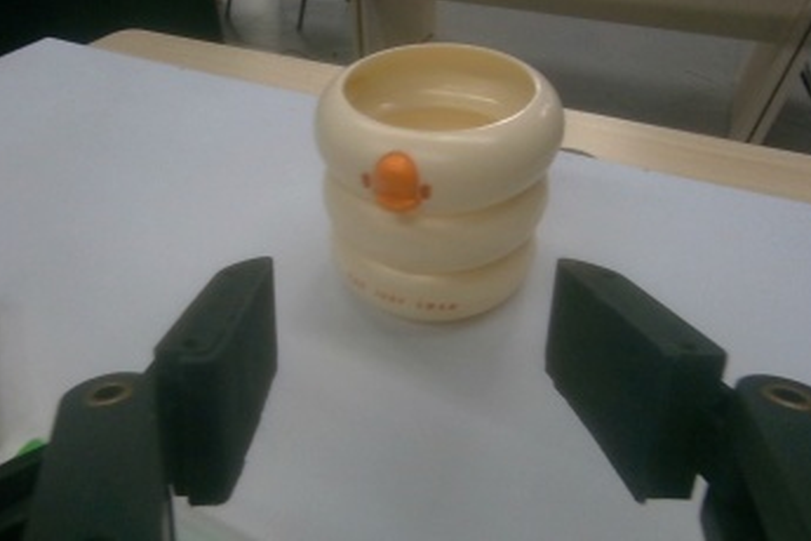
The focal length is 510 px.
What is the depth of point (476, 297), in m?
0.227
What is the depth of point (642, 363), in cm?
7.2
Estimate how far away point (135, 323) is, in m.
0.253
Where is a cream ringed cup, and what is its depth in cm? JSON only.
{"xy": [438, 177], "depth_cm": 18.0}
